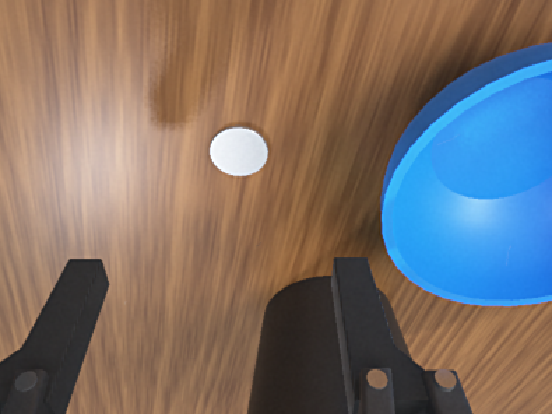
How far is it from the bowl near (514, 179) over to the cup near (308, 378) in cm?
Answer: approx. 9.9cm
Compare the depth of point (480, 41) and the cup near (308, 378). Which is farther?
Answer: the cup near (308, 378)
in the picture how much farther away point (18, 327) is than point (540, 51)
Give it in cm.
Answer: approx. 12.0cm
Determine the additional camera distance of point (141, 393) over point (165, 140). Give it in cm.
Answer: approx. 11.1cm
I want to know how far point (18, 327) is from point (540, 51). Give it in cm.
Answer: approx. 24.0cm
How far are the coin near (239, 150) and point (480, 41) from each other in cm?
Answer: approx. 8.1cm
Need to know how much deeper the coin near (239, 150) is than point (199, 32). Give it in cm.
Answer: approx. 2.5cm
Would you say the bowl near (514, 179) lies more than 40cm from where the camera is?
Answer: no
